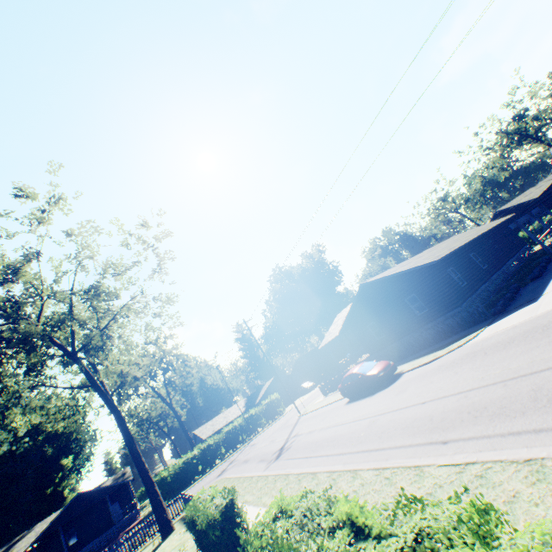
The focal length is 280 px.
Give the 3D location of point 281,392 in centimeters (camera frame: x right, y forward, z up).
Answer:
(111, 5469, -2299)

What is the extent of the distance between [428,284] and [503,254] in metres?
12.8

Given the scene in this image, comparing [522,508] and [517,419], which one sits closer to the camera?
[522,508]

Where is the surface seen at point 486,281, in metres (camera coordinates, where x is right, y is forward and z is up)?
(17.26, 22.59, -0.46)

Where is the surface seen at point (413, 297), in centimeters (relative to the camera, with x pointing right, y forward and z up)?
(1609, 3228, -247)

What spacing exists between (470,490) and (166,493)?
38616mm

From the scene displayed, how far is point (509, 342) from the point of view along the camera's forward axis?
1068 centimetres

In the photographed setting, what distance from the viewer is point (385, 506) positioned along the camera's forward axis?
3.29m

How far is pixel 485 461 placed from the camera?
5508 millimetres

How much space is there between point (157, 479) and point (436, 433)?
37.2 m

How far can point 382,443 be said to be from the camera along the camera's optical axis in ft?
31.6

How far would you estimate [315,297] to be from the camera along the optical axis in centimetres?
6975

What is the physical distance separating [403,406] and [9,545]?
55.4 metres

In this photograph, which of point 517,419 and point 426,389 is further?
point 426,389

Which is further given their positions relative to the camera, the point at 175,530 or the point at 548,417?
the point at 175,530

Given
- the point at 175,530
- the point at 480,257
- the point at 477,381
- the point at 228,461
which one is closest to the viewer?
the point at 477,381

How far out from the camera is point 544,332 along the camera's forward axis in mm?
9516

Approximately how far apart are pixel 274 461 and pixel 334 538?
645 inches

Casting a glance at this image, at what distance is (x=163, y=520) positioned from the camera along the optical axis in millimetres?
17266

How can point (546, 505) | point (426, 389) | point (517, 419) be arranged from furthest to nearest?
point (426, 389) > point (517, 419) > point (546, 505)

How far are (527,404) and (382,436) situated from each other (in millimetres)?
5077

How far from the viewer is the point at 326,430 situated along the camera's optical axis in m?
16.1

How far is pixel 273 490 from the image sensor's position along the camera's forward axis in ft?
39.2
